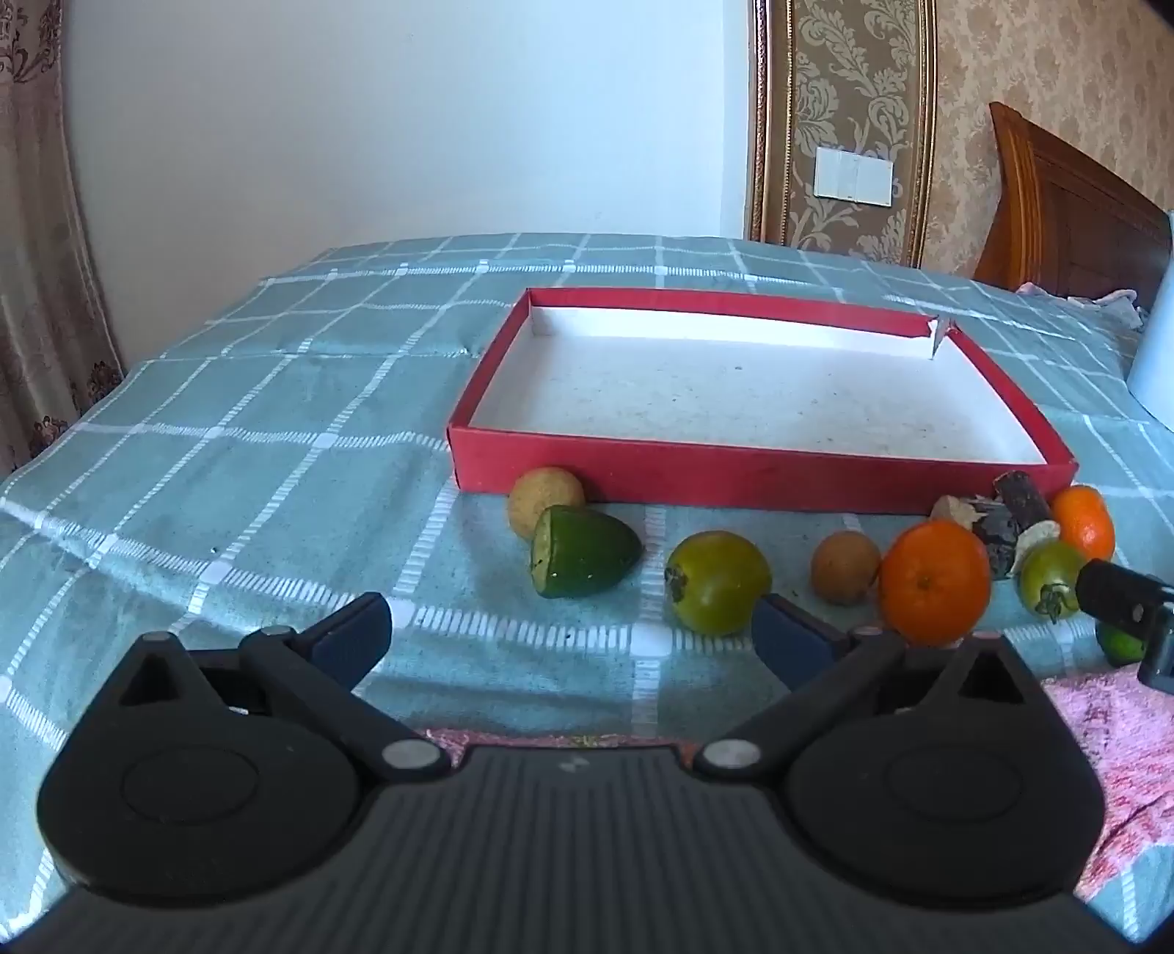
the depth move for the cut green fruit at 580,551 to reach the red box at 666,395, relative to the camera, is farther
The red box at 666,395 reaches the yellowish fruit at 540,488 after moving, by the camera's directions, 6cm to the left, 5cm down and 10cm back.
Sliding the cut green fruit at 580,551 over to the red box at 666,395 would move it in the image in this vertical direction: up.
